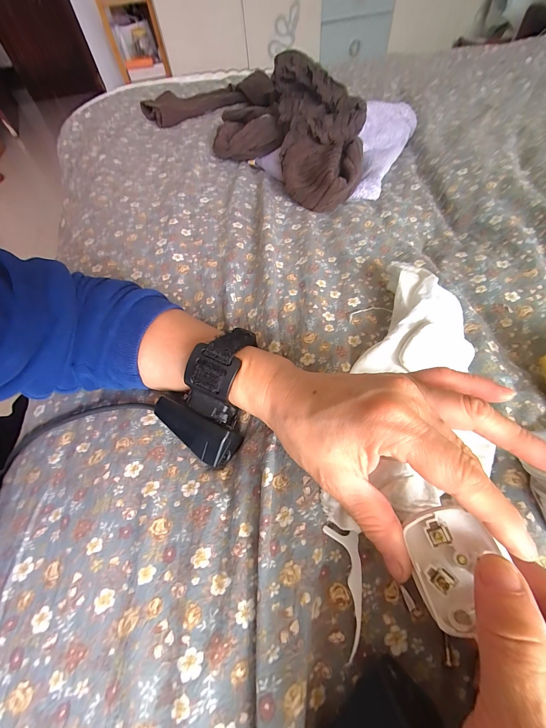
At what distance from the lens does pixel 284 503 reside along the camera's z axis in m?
0.195

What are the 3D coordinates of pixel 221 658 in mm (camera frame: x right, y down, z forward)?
(-27, 155, 152)

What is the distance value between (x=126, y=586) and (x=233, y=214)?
0.395 meters

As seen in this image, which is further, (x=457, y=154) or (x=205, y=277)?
(x=457, y=154)

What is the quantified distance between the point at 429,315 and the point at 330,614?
228 millimetres

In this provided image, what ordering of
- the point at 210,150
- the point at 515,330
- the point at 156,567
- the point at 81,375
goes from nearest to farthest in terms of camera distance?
the point at 156,567 < the point at 81,375 < the point at 515,330 < the point at 210,150

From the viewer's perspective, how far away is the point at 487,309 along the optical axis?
28.7cm

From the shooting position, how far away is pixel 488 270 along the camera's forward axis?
30.6 centimetres

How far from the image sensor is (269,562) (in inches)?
6.81

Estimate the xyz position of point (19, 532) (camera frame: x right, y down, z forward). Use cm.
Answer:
(-17.7, 11.8, 20.2)

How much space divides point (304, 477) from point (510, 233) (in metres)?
0.351

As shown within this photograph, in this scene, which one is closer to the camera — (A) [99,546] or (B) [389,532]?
(B) [389,532]

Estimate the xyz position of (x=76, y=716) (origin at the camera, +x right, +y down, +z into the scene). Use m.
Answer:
(-0.100, 0.179, 0.147)

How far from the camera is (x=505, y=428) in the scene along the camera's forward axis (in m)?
0.151

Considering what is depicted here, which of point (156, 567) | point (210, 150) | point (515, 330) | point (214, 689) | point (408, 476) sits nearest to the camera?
point (214, 689)

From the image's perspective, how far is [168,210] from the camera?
39.7 centimetres

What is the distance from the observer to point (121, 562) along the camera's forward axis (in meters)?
0.182

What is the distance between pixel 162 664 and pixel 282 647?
6.4 centimetres

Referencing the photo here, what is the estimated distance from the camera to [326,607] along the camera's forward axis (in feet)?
0.557

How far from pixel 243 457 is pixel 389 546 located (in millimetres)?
112

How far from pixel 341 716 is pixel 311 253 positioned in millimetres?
357

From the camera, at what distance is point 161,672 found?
0.151 metres

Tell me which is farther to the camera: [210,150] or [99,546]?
[210,150]
